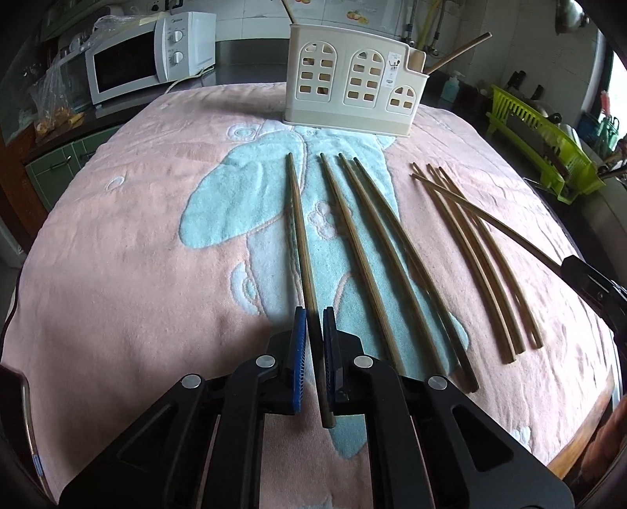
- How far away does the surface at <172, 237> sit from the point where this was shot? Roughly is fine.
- The camera is 6 inches from the surface at <172, 237>.
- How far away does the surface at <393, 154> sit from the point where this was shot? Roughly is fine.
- The camera is 11 inches from the surface at <393, 154>.
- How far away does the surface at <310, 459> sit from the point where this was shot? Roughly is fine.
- The camera is 3 inches from the surface at <310, 459>.
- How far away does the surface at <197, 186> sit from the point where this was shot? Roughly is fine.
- The camera is 8 inches from the surface at <197, 186>.
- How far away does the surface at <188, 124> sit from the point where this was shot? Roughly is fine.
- The camera is 11 inches from the surface at <188, 124>.
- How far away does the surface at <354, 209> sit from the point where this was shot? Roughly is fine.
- The camera is 8 inches from the surface at <354, 209>.
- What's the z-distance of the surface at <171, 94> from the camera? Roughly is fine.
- Looks like 15 inches.
